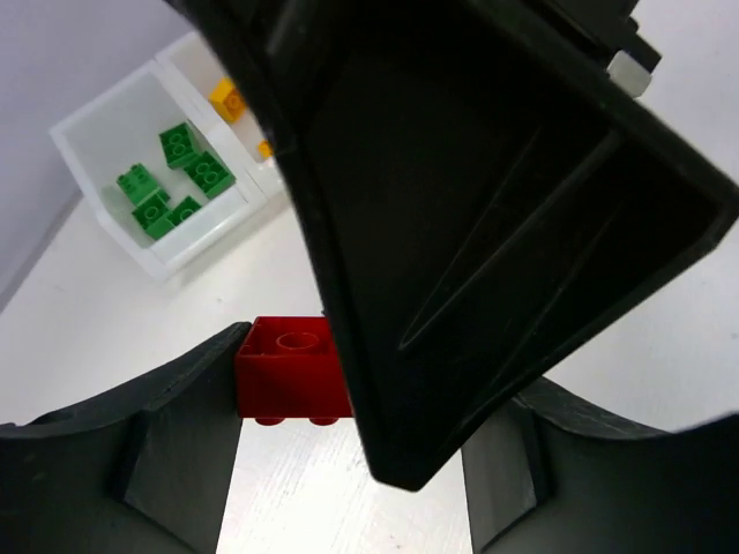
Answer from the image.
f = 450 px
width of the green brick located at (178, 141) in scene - 35 mm
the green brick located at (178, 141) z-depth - 455 mm
